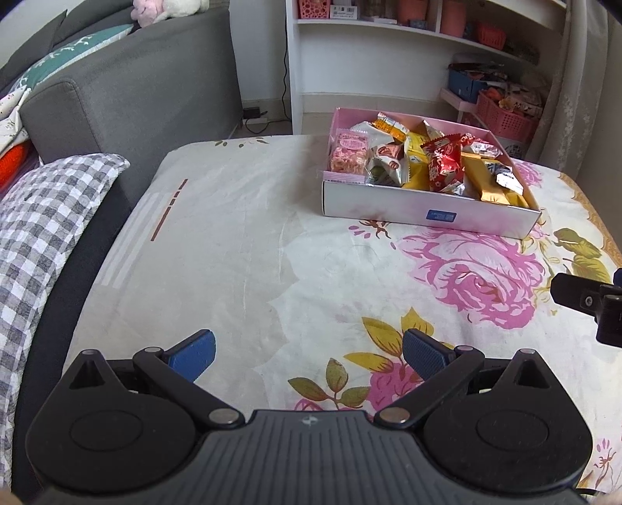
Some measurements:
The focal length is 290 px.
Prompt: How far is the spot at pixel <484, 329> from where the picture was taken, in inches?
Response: about 8.6 in

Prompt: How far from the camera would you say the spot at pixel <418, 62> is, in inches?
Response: about 36.5 in

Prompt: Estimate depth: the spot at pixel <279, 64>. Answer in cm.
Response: about 94.4 cm

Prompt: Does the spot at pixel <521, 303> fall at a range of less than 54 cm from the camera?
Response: yes

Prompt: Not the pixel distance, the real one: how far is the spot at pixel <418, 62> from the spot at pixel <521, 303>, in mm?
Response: about 1154 mm

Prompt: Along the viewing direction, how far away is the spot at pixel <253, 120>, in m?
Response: about 1.082 m

